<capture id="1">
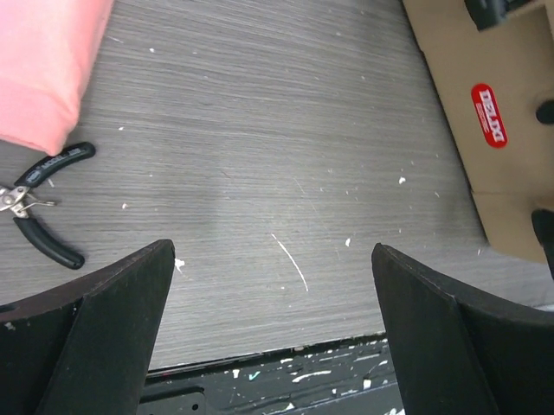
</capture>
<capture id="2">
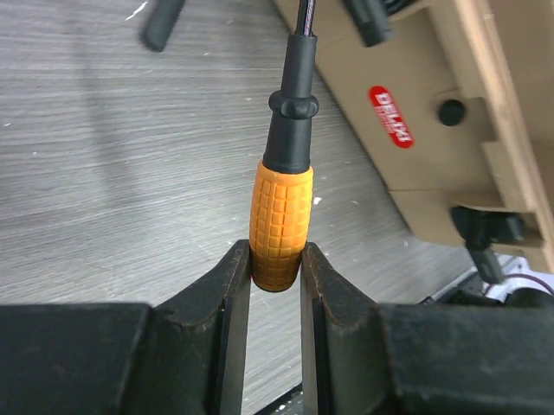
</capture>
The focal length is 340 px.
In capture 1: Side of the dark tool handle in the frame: left.
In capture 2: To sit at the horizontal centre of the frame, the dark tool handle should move right.
